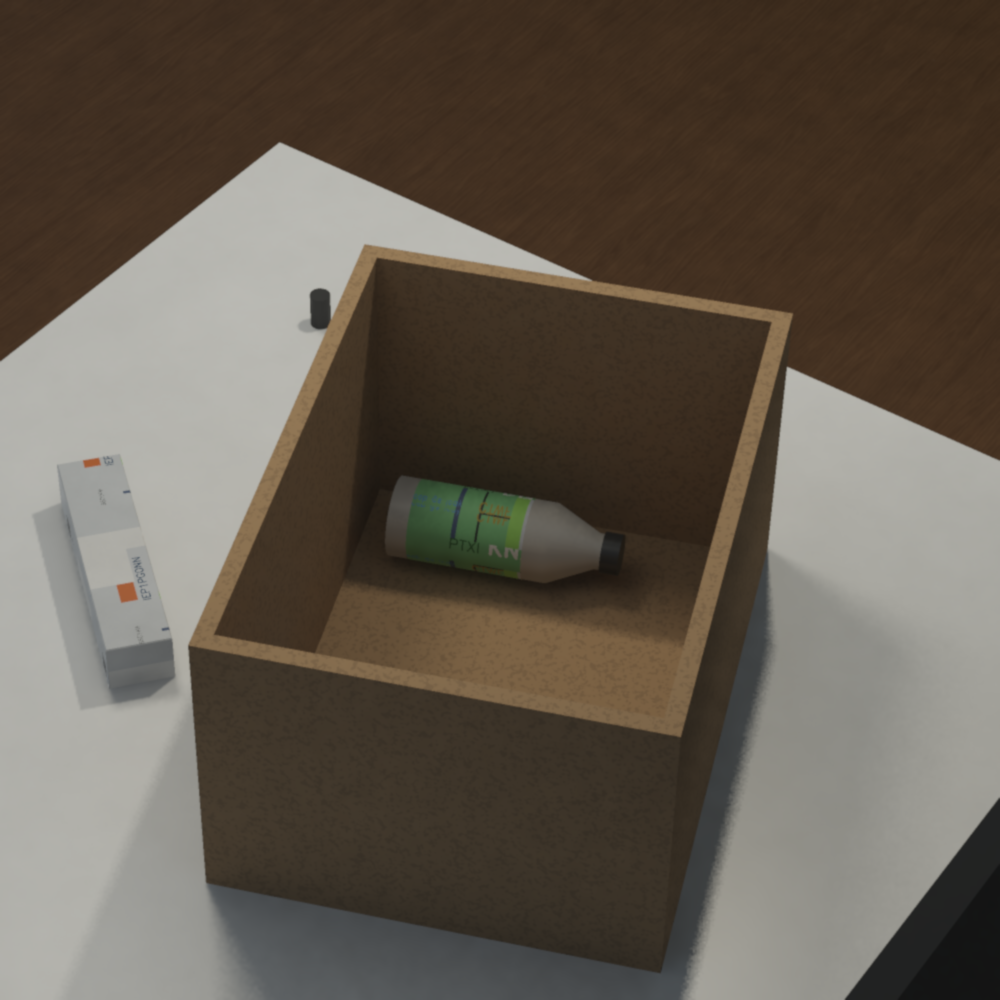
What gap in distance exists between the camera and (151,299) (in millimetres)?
2405

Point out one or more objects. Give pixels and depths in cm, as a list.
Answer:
- bottle (495, 533): 214.0 cm
- box (116, 572): 212.5 cm

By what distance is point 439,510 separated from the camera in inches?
84.57

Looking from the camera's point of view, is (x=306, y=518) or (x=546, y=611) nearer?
(x=306, y=518)

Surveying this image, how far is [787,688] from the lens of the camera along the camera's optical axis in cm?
210.7

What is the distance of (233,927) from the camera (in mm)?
1944

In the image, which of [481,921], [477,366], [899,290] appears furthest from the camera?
[899,290]

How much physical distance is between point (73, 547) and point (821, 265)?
1.733 m

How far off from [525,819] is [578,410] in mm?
391

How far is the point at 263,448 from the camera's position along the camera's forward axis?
2.279 m

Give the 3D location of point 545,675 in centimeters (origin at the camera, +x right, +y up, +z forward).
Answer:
(3.1, -12.1, 210.8)

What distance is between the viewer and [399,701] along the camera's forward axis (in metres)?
1.810

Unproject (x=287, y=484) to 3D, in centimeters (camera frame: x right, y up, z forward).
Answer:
(-13.6, 1.0, 195.0)

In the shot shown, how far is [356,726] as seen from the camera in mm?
1834

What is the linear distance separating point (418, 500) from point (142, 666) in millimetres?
228

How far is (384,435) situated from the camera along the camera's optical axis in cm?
220.7

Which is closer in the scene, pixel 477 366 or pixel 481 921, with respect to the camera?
pixel 481 921

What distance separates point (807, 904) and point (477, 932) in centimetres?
21.5
